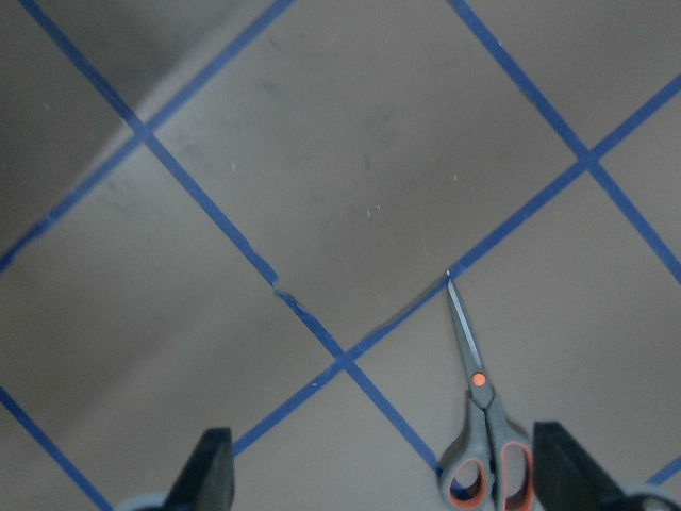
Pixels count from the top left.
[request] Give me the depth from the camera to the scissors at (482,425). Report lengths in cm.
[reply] 38.6 cm
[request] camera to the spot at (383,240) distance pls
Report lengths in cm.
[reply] 38.0 cm
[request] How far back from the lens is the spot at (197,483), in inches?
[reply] 4.5 in
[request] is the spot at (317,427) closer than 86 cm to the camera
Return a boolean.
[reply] true
